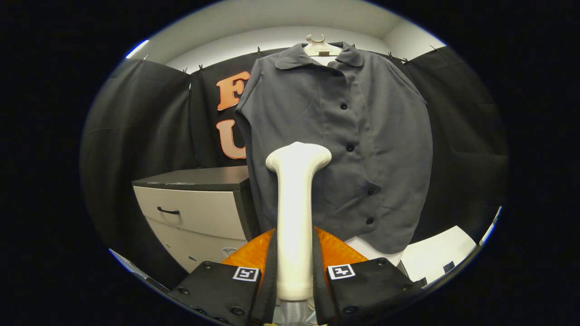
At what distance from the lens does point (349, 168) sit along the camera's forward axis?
278 millimetres

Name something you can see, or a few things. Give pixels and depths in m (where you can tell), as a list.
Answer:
- ribbed hose [292,312]
- hanger [320,45]
- shirt [335,136]: 0.280 m
- steamer [295,217]: 0.127 m
- cabinet [195,213]: 0.322 m

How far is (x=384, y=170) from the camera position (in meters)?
0.274

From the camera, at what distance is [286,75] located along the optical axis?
0.926ft

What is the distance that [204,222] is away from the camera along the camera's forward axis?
326mm

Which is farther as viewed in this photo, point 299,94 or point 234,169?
point 234,169

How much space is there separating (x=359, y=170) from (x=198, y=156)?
1166mm

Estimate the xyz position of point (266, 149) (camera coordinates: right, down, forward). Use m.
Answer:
(-0.053, -0.045, 0.289)

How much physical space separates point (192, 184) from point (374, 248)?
50.1 cm

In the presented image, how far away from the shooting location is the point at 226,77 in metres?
0.889

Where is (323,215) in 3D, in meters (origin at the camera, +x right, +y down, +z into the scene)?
(0.062, 0.112, 0.290)

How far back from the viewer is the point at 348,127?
0.270m

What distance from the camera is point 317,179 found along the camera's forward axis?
0.291 meters

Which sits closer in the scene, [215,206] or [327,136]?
[327,136]

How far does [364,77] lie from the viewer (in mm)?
261

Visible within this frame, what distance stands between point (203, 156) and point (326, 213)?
109.1cm

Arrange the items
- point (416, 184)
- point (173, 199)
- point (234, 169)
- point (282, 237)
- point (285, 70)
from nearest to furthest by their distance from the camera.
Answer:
point (282, 237)
point (416, 184)
point (285, 70)
point (173, 199)
point (234, 169)

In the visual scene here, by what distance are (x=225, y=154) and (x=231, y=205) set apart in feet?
2.702
